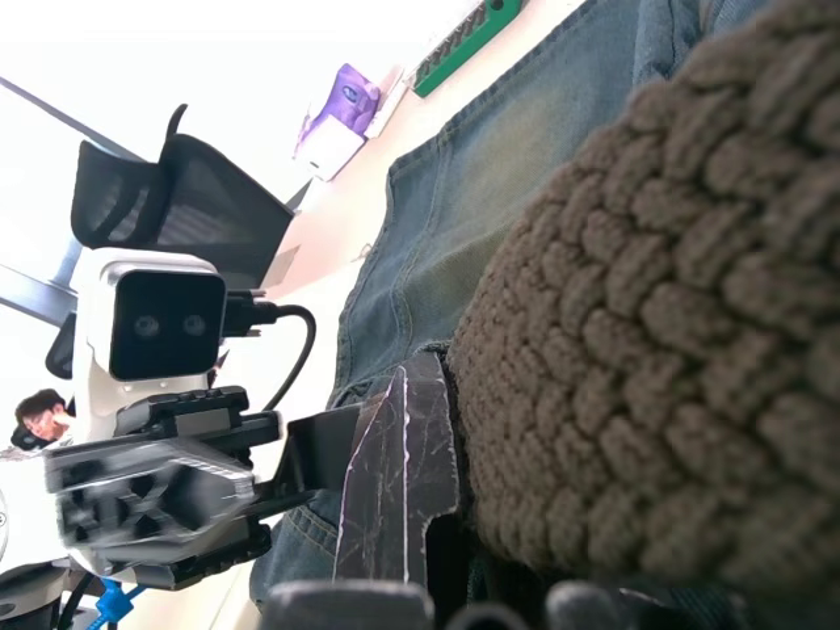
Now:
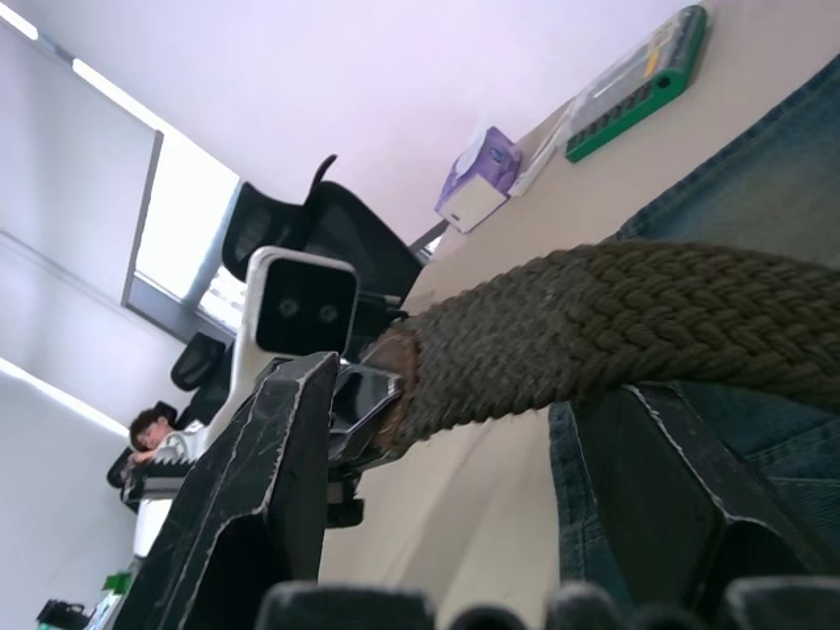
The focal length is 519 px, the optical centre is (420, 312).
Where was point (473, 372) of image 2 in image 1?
moved
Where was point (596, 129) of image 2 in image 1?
[439, 58]
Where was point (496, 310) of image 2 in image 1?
moved
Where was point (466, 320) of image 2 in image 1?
moved
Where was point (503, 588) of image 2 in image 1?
hidden
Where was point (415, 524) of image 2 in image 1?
hidden
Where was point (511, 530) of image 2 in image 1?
hidden
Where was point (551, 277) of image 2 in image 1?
moved
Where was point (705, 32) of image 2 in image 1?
out of view
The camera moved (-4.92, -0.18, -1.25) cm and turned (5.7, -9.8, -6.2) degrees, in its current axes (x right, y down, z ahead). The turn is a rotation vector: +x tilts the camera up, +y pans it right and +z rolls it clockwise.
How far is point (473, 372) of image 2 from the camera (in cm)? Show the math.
In image 1: it moved, so can't triangulate
Depth by eye ≈ 8.7 cm
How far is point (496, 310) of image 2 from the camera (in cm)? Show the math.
In image 1: it moved, so can't triangulate
Depth by eye ≈ 8.9 cm
